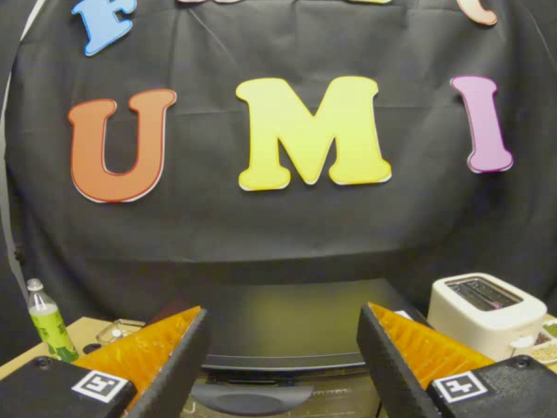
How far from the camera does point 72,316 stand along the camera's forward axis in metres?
0.640

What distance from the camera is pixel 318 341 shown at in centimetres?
27.0

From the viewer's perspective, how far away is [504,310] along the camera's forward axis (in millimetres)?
293

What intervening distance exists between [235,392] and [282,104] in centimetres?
63.0

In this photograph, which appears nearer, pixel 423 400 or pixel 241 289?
pixel 423 400

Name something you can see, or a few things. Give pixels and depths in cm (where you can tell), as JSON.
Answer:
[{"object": "curved handle", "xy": [253, 397], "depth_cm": 20.9}, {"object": "small clear container", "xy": [117, 333]}, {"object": "clear bottle", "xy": [49, 321]}, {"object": "toaster oven", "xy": [284, 357], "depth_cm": 24.4}, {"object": "small white dish", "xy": [555, 339]}, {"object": "white pop-up toaster", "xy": [486, 310], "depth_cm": 31.1}]

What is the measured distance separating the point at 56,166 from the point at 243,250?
1.789ft

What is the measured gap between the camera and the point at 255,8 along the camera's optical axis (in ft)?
2.108

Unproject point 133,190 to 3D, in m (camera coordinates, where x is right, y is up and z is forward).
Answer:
(-0.330, 0.043, 0.628)

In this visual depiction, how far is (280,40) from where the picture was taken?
0.651 metres

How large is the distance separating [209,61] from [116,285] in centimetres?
66.5

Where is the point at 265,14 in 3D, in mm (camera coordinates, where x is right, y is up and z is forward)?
(-41, 595, 645)

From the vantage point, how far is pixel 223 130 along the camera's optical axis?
2.104 ft

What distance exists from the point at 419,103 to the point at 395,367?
735 mm

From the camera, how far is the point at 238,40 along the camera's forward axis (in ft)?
2.122

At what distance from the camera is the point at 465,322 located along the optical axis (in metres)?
0.321

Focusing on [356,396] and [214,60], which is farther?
[214,60]

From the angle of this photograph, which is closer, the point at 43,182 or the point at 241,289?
the point at 241,289
